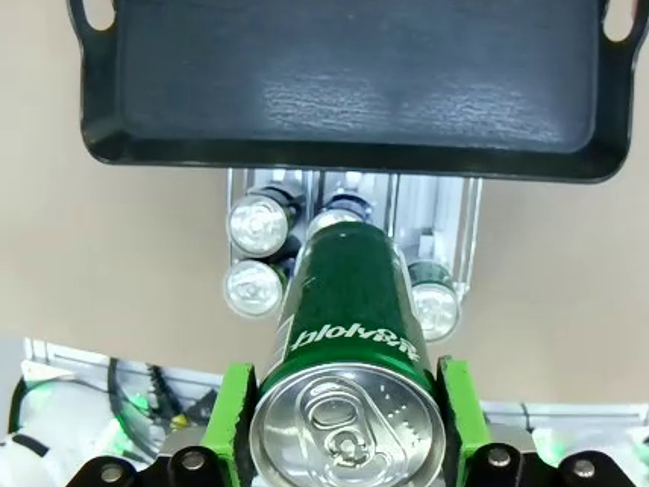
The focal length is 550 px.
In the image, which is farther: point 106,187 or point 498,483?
point 106,187

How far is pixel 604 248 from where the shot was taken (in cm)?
54.2

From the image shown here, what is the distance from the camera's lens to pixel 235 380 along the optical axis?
0.134m

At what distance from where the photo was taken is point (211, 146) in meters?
0.385

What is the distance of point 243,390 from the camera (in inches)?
5.11

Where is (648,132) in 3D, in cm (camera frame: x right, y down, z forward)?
(34.3, -11.5, 50.8)

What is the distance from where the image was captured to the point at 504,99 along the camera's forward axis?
0.356 meters

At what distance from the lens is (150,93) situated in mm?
389

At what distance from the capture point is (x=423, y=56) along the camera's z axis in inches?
14.07

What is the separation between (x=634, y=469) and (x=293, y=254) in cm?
60.8

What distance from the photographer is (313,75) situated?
0.370 metres

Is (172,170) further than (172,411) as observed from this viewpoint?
No

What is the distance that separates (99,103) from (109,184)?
0.235 metres

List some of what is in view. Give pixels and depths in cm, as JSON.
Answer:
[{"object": "black tray", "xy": [360, 8], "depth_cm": 35.5}]

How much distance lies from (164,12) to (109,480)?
0.360 meters

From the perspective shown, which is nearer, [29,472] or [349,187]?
[349,187]

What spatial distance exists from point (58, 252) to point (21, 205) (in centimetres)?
7.8

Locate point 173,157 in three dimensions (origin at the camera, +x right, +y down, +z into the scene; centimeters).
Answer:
(-10.7, -6.0, 37.7)
